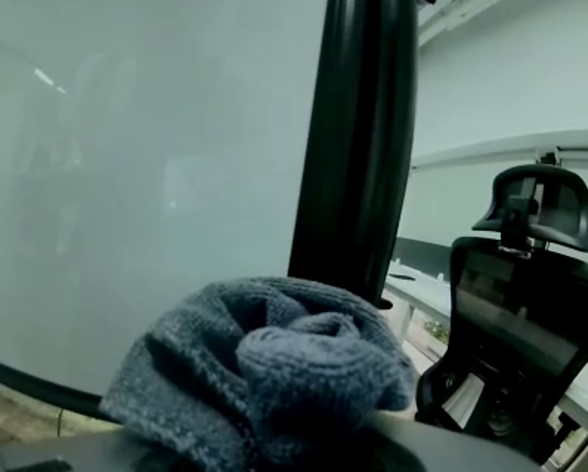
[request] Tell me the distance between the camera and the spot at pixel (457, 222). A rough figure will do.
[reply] approx. 1.6 meters
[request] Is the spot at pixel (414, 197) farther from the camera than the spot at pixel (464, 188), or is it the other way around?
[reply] the spot at pixel (414, 197)
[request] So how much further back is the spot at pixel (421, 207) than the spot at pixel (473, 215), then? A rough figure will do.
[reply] approx. 0.6 meters
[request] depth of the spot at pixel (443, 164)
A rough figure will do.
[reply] approx. 1.8 meters
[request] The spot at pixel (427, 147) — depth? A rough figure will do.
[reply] approx. 2.0 meters
